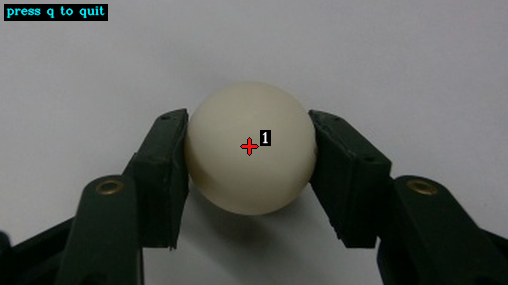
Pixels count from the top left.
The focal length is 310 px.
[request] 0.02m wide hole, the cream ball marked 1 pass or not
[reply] No
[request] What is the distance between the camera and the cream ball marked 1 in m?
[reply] 0.071m
